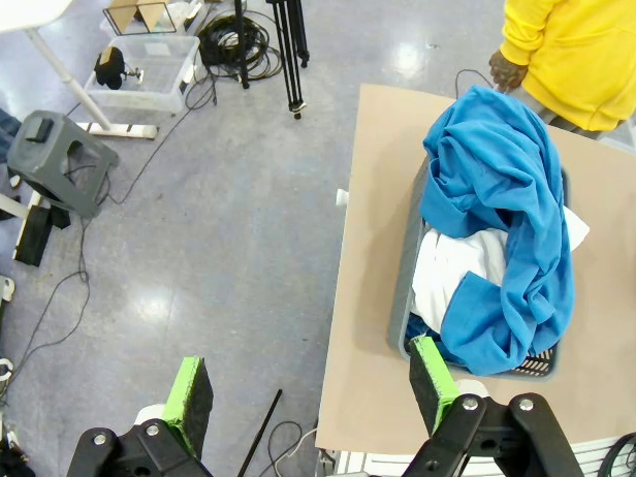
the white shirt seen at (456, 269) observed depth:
15.7 in
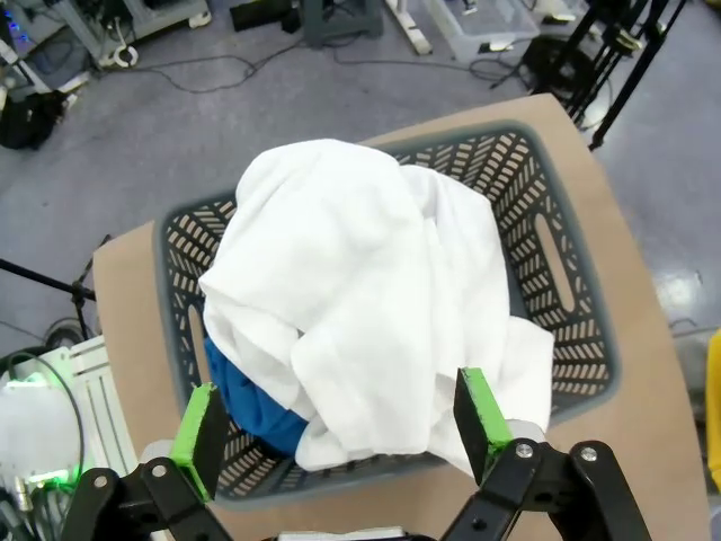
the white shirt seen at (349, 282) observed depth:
8.7 in
